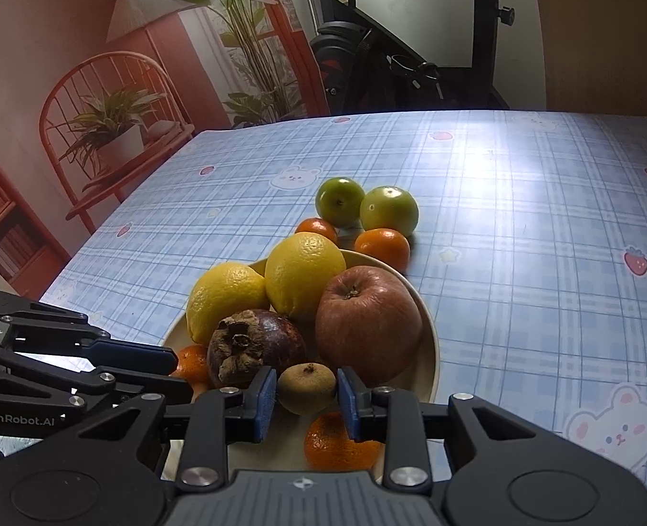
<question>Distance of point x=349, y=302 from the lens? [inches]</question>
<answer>7in</answer>
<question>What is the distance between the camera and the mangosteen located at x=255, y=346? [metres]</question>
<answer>0.17m</answer>
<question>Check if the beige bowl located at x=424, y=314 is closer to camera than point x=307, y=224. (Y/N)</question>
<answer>Y</answer>
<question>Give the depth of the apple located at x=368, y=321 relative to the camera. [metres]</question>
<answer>0.17m</answer>
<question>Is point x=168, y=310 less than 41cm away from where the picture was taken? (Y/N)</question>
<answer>Y</answer>
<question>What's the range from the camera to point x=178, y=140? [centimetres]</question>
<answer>93cm</answer>
